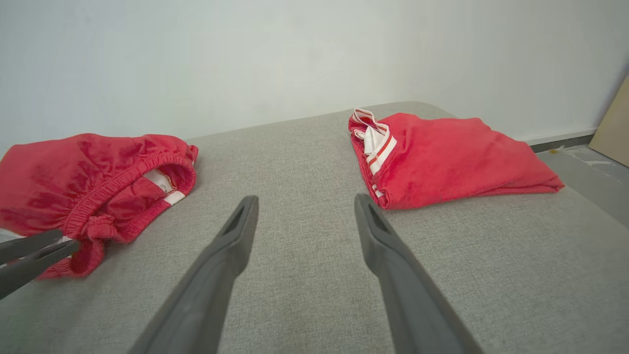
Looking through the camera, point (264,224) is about 24.9 cm away.
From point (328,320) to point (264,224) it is 11.2 cm.
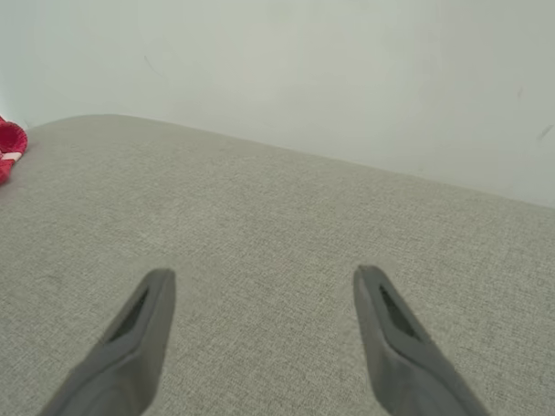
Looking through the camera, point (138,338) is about 8.4 cm away.
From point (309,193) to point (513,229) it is 14.3 cm.
